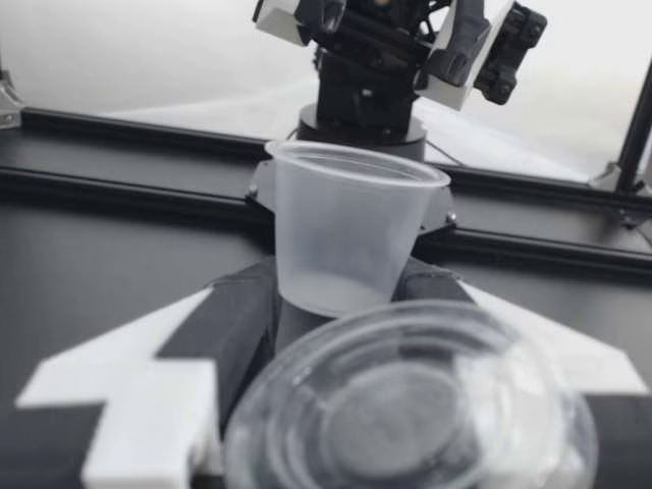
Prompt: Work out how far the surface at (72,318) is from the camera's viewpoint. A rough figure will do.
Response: 449 mm

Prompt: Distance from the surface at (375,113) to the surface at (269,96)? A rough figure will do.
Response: 405 mm

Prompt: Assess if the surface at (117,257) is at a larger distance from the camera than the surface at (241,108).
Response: no

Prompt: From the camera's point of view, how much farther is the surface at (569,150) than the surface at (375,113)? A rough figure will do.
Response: 288 mm

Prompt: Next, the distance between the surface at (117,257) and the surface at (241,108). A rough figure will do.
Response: 445 mm

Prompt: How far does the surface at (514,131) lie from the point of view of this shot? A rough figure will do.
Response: 873 mm

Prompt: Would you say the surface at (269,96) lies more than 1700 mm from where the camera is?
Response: no

